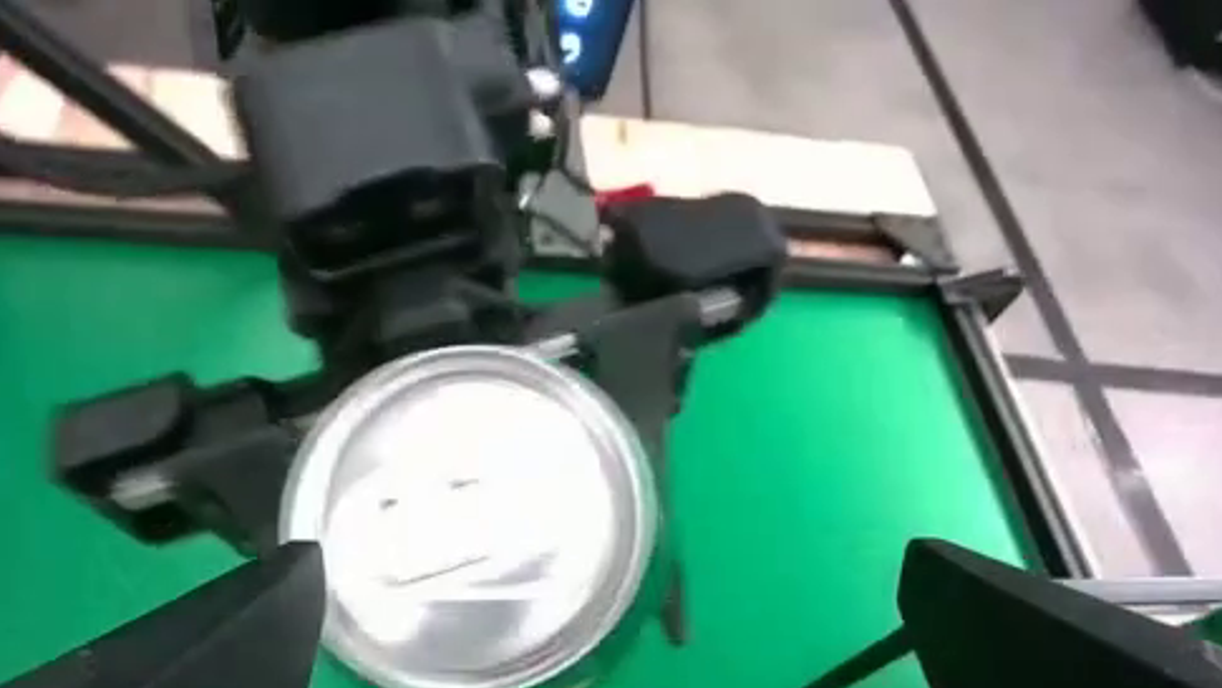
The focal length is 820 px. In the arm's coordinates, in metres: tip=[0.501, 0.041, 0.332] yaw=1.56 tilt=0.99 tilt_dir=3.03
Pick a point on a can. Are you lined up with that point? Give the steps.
Can: pixel (472, 497)
Going straight down, the gripper lands at: (611, 623)
Gap right in the image ~ -0.021 m
Gap up in the image ~ 0.018 m
Image right, in the arm's axes = (cos(yaw), sin(yaw)) = (cos(1.56), sin(1.56)) = (0.011, 1.000)
Image up, in the arm's axes = (-sin(yaw), cos(yaw)) = (-1.000, 0.011)
Move = gap right * image right + gap up * image up = -0.021 * (0.011, 1.000) + 0.018 * (-1.000, 0.011) = (-0.018, -0.021) m
Target = tip + move = (0.501, 0.041) + (-0.018, -0.021) = (0.483, 0.020) m
Length of the move = sqrt((-0.018)**2 + (-0.021)**2) = 0.028 m
Lined up (within 0.02 m)? 0.028 >= 0.02, so no
